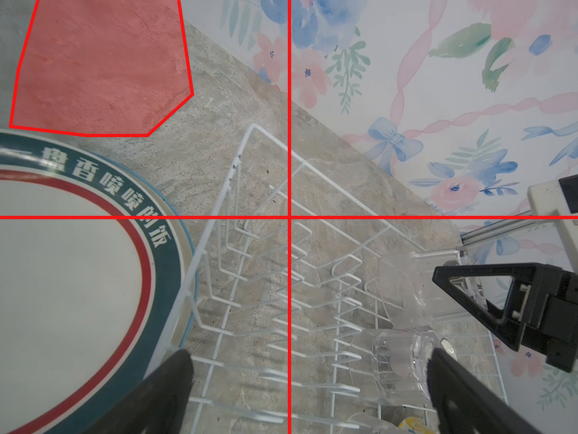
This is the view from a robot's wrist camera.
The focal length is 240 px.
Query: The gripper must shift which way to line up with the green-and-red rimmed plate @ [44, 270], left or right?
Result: left
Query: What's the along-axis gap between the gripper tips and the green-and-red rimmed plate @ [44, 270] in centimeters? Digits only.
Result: 7.5
